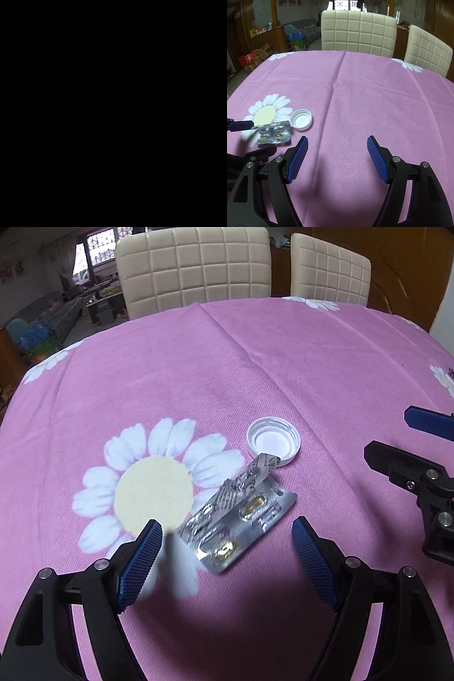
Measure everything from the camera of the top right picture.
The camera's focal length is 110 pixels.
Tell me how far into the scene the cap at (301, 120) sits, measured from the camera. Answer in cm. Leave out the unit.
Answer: 18.1
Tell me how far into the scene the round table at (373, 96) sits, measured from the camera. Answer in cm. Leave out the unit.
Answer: 22.6
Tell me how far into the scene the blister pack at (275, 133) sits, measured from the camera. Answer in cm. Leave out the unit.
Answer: 15.7
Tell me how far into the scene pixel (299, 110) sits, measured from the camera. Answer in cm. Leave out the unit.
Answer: 18.6
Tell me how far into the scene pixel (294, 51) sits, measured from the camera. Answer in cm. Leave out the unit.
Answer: 201.3
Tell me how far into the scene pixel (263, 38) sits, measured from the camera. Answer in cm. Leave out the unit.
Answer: 135.4
